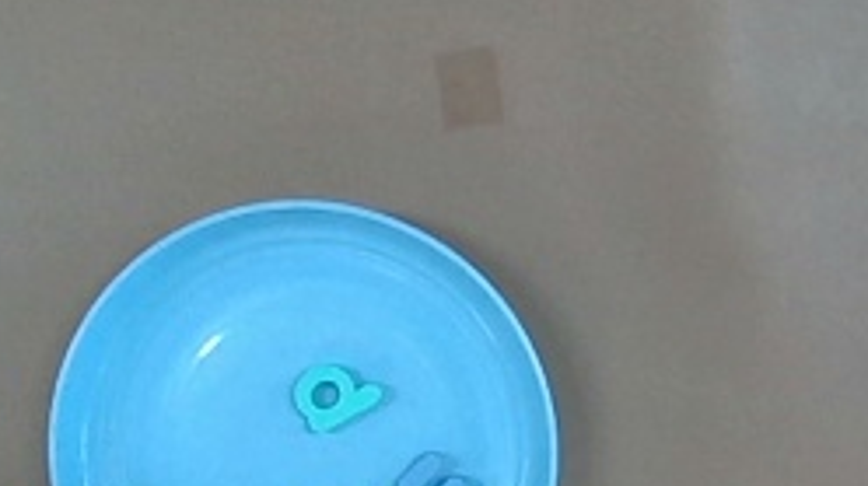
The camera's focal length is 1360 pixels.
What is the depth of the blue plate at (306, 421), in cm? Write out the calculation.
Real size ≈ 19.8 cm
Edge pixels: (50, 454), (554, 454)
Size in the image = 554 - 50 = 504 px
Depth = focal length · real size / size in the image = 1360 · 19.8 / 504 = 53.4 cm
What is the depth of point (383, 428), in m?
0.548
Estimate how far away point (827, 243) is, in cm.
54.4
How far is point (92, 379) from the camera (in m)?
0.531
